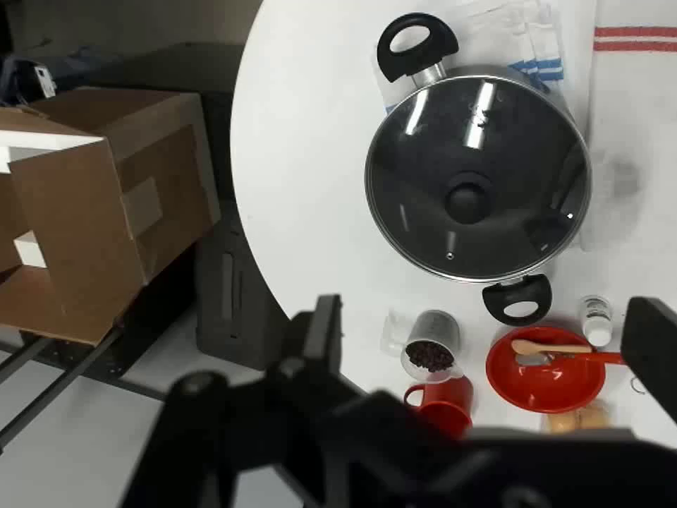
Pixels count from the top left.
1. Give me the direct distance from the pot handle at (438, 45) to the red bowl at (545, 384).
Just about 21.5 inches.
2. is the spot at (363, 319) behind the white bottle at (596, 320) depth-wise
Reply YES or NO.
YES
3. Find the distance between the lid at (474, 169) and the table at (305, 177).
Approximately 11.3 inches.
4. How far is it from the spot at (652, 79) over to the white bottle at (596, 320)?
Around 12.1 inches.
5. How much further from the camera does the spot at (220, 347) appear to be than the table at (305, 177)?
by 20.7 inches
6. how much farther is the red bowl at (545, 384) compared to the pot handle at (438, 45)
The red bowl at (545, 384) is farther by 11.3 inches.
